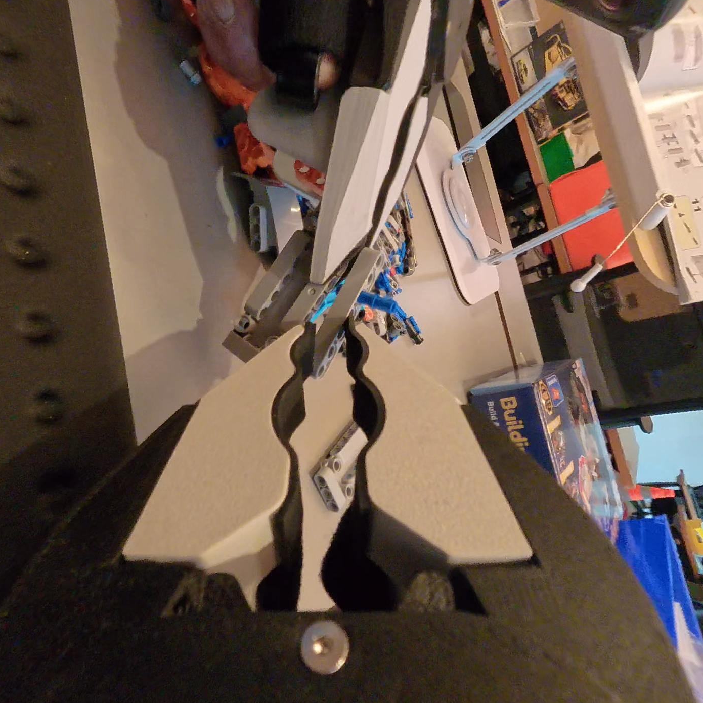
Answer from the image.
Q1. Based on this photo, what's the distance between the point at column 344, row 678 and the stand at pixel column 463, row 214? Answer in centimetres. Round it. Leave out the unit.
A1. 49

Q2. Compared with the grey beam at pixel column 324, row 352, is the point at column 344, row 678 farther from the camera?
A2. no

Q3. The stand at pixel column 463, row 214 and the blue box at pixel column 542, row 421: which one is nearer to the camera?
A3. blue box

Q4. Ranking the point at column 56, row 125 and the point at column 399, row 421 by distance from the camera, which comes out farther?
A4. point at column 56, row 125

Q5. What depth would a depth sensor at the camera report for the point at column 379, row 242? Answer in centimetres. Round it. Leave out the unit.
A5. 31

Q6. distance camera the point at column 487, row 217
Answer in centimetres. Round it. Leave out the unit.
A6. 62

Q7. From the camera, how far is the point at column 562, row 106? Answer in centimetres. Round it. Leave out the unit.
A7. 176

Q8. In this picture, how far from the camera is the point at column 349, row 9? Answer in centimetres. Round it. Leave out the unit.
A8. 14

